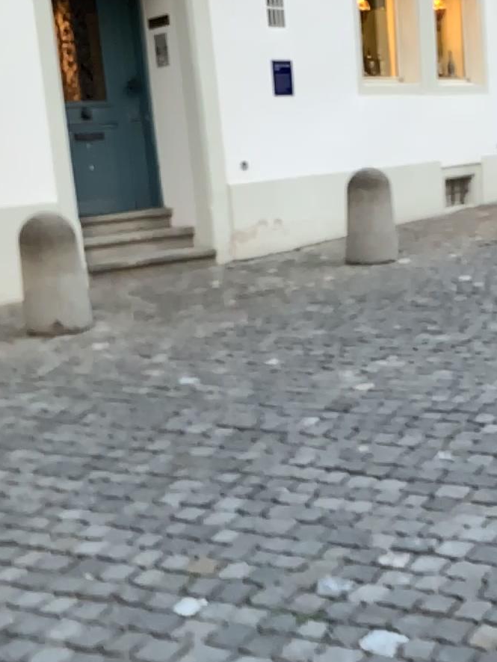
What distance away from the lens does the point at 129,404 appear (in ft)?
16.4

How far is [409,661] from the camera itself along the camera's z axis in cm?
268

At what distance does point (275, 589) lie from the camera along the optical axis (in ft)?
10.3

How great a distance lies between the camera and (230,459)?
4.19 meters

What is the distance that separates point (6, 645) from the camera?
296 centimetres

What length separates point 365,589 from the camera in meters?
3.09

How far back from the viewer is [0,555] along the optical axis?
357cm
